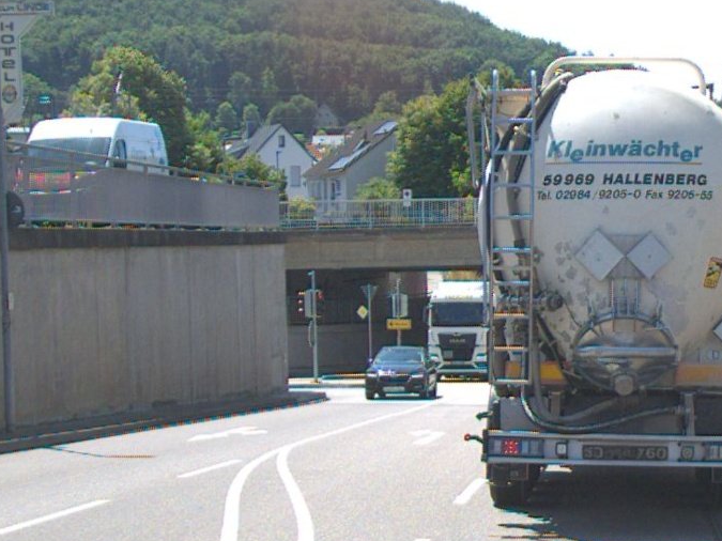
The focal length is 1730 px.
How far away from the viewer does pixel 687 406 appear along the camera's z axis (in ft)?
45.9

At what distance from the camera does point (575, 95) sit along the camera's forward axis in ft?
47.1

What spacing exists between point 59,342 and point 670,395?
1642 centimetres

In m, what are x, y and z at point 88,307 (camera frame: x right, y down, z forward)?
(-4.87, 0.66, 32.52)

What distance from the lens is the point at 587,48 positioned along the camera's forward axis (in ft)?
47.7

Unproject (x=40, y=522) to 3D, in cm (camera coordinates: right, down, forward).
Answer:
(-271, 206, 1533)

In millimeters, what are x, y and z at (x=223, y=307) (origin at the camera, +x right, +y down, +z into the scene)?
(-3303, 879, 43300)

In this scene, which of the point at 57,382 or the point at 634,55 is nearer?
the point at 634,55

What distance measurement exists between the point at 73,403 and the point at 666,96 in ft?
63.0

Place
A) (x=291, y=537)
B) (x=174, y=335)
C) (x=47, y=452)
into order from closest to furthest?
(x=291, y=537) → (x=47, y=452) → (x=174, y=335)

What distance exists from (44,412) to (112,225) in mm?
5524

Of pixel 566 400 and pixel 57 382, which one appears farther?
pixel 57 382

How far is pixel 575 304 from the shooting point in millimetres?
14068

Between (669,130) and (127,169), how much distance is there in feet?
82.3

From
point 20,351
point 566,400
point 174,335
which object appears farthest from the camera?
point 174,335

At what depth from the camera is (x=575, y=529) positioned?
1438 cm

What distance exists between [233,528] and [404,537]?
60.3 inches

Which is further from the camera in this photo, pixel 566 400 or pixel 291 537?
pixel 566 400

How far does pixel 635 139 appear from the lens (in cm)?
1405

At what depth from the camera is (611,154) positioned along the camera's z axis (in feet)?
46.0

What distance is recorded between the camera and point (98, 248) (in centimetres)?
3295

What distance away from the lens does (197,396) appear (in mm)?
40406

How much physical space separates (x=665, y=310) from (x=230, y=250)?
30.8 m
